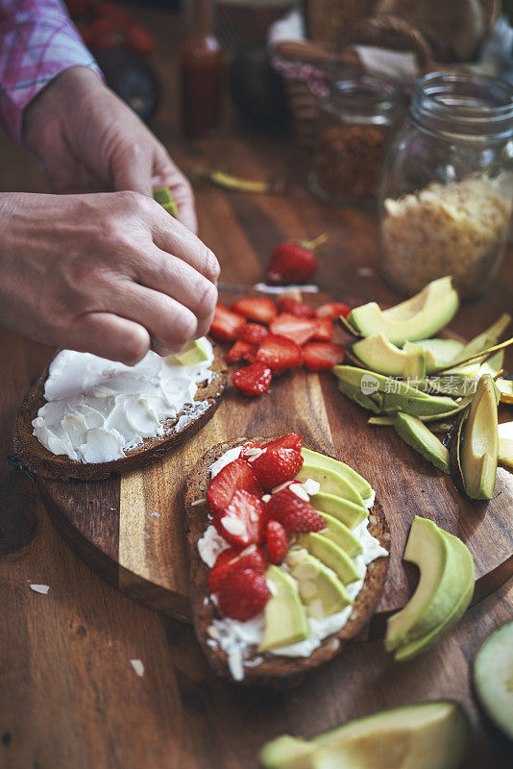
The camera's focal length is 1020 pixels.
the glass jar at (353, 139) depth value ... 79.3 cm.
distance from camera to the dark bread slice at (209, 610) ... 46.8 cm.
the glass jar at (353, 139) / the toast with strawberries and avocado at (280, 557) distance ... 42.4 cm.
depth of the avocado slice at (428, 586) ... 47.5 cm.
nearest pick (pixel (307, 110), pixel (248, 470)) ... Pixel (248, 470).
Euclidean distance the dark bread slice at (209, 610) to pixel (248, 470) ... 7.8 cm.
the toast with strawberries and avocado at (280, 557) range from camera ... 47.3 cm.
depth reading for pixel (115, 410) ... 53.9 cm.
